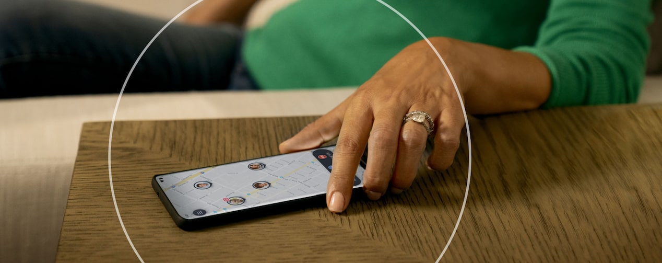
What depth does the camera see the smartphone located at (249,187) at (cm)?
From the viewpoint of this photo, the smartphone located at (249,187) is 53 cm away.
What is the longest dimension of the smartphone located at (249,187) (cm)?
The longest visible dimension of the smartphone located at (249,187) is 14 cm.
